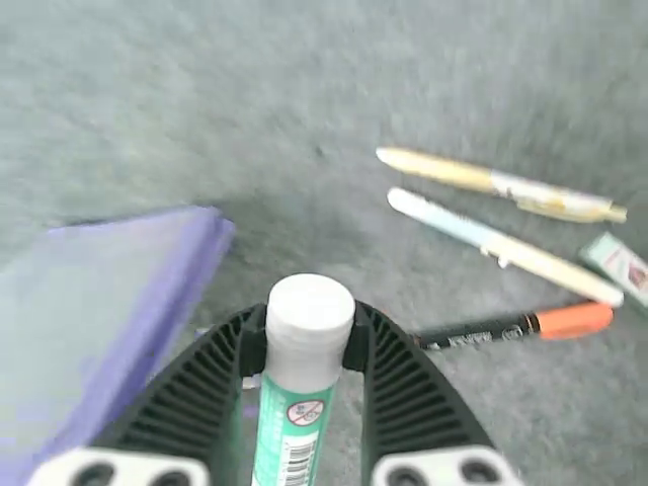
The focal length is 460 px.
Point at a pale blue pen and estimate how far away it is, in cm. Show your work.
Location: (505, 248)
Edges: (388, 200), (622, 302)
Apparent span = √((622 − 388)² + (302 − 200)²) = 255 px
Actual span ≈ 14.3 cm
Depth = focal length × actual span ÷ apparent span = 460 × 14.3 ÷ 255 = 25.8 cm
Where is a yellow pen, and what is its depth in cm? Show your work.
Location: (497, 183)
Edges: (378, 157), (625, 219)
Apparent span = √((625 − 378)² + (219 − 157)²) = 255 px
Actual span ≈ 14.7 cm
Depth = focal length × actual span ÷ apparent span = 460 × 14.7 ÷ 255 = 26.5 cm
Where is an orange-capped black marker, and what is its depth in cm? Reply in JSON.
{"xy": [516, 326], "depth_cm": 26.9}
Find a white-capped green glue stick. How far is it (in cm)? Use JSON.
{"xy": [306, 324], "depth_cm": 11.4}
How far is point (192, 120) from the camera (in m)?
0.298
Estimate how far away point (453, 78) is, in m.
0.278
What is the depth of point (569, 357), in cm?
26.6
